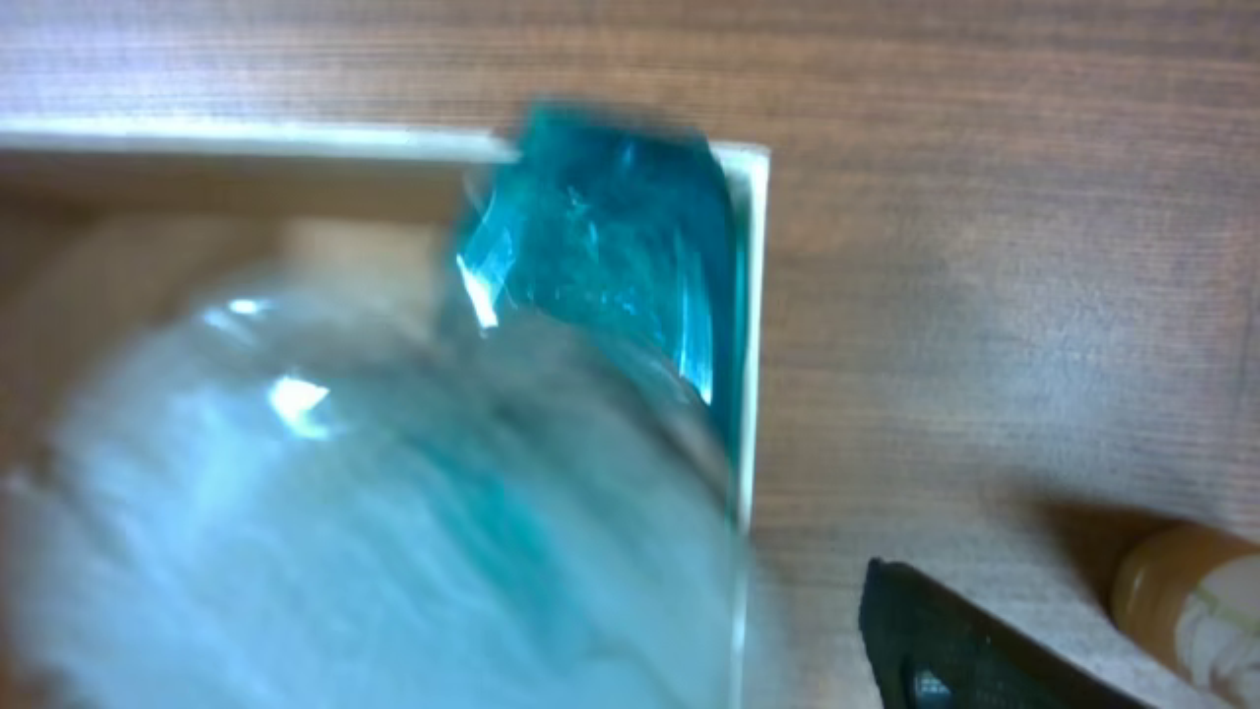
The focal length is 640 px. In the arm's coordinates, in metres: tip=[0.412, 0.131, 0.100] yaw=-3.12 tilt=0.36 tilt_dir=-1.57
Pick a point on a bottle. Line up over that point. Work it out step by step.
Bottle: pixel (1188, 580)
Where the gripper would land: (623, 437)
Error right in the image: about 0.163 m
Error up in the image: about -0.037 m
Image right, in the arm's axes = (cos(yaw), sin(yaw)) = (cos(-3.12), sin(-3.12)) = (-1.000, -0.022)
Image up, in the arm's axes = (-sin(yaw), cos(yaw)) = (0.022, -1.000)
Move = error right * image right + error up * image up = 0.163 * (-1.000, -0.022) + (-0.037) * (0.022, -1.000) = (-0.164, 0.033) m
Target = tip + move = (0.412, 0.131) + (-0.164, 0.033) = (0.248, 0.164) m
Distance to move = sqrt((-0.164)^2 + 0.033^2) = 0.167 m
Lined up before the move (within 0.02 m)? 0.167 >= 0.02, so no
